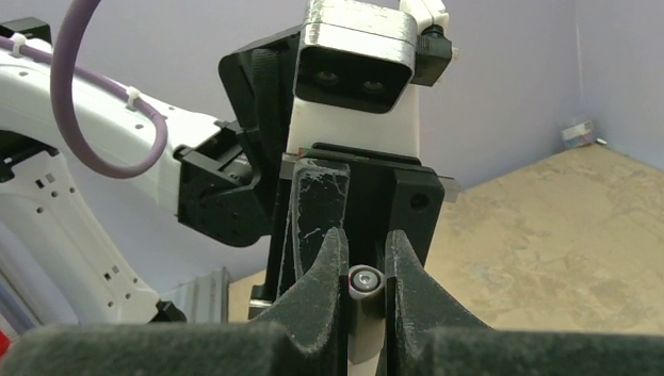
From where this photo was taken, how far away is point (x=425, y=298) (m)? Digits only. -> 0.088
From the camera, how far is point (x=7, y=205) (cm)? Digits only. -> 40.4
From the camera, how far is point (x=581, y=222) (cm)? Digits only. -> 59.9
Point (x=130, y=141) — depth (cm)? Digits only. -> 31.1
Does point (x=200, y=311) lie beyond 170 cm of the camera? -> No
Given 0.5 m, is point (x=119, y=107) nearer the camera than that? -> Yes
